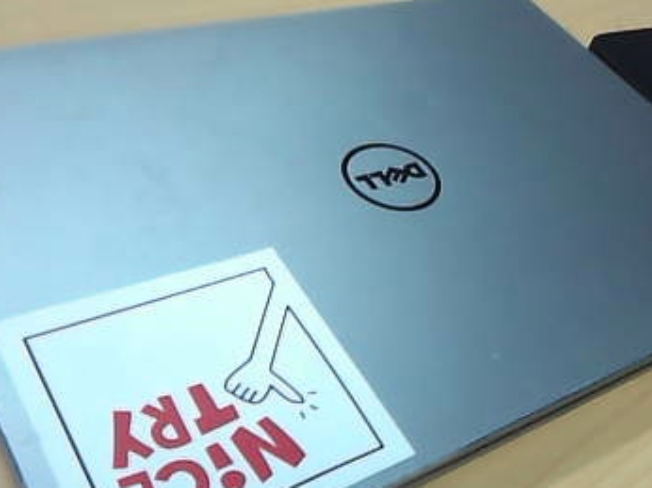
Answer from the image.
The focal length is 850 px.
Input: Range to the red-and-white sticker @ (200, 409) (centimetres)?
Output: I'd say 24.4 centimetres.
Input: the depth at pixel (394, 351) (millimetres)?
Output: Somewhere near 272 millimetres.
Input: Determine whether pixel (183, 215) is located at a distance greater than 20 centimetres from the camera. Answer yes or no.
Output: yes
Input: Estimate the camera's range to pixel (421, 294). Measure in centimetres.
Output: That's 29.2 centimetres.
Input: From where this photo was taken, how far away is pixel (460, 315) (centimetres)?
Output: The camera is 28.8 centimetres from pixel (460, 315).
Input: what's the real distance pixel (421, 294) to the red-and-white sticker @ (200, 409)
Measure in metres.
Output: Looks like 0.088 metres.
